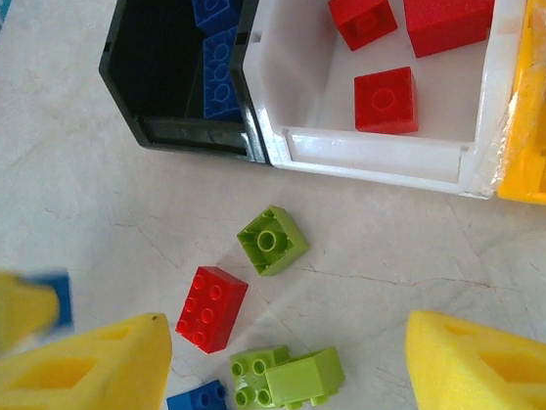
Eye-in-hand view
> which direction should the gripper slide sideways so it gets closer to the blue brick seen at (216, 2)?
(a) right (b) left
(b) left
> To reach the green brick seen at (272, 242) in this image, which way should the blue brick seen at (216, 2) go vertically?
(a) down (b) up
(a) down
